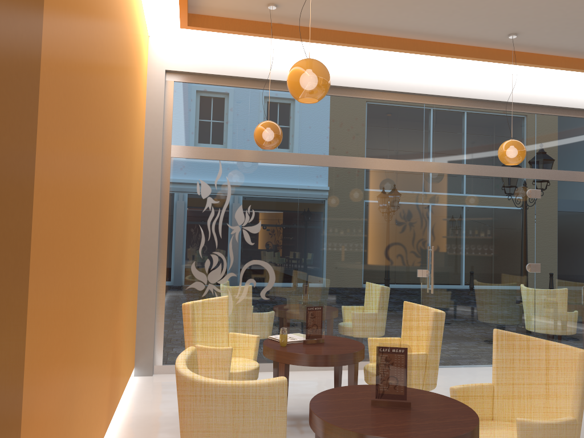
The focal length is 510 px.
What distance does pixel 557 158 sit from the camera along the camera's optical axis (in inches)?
273

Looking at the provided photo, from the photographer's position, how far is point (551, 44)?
19.8ft

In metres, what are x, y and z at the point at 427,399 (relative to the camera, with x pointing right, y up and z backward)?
(0.76, -1.01, -2.84)

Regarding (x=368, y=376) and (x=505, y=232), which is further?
(x=505, y=232)

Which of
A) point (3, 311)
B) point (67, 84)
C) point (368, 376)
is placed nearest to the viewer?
point (3, 311)

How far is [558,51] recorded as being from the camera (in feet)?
20.5

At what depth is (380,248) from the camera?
6376mm

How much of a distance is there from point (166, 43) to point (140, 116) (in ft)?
3.85

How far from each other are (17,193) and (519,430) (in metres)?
2.51

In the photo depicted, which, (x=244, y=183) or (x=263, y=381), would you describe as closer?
(x=263, y=381)

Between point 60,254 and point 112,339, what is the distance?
1885 millimetres

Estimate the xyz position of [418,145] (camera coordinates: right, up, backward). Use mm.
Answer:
(1641, 948, -6540)

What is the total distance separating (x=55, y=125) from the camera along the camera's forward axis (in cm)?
204

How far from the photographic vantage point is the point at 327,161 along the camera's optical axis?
627 cm

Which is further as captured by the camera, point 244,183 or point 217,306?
point 244,183

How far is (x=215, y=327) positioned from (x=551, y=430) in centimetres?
298

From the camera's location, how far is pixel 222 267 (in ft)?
19.6

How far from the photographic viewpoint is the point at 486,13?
530 centimetres

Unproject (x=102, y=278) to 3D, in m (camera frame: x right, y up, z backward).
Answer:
(-1.24, -0.39, -3.32)

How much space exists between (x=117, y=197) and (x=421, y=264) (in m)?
4.05

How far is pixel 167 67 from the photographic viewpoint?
586 cm

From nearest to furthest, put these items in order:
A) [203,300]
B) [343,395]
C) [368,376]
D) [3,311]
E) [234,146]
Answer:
[3,311] → [343,395] → [368,376] → [203,300] → [234,146]

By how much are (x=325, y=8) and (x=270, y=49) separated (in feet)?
3.40
